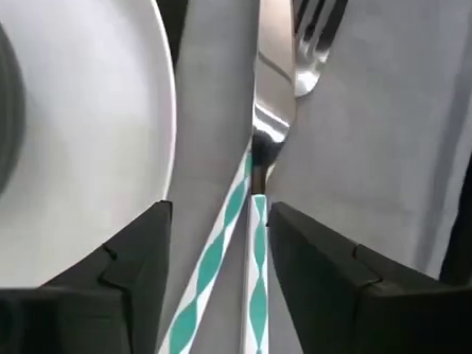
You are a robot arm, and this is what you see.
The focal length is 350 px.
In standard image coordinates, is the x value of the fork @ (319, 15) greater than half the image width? Yes
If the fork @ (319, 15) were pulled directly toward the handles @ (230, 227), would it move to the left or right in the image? Left
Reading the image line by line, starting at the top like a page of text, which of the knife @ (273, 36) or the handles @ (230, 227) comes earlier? The knife
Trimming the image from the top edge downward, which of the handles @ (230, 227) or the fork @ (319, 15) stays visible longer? The handles
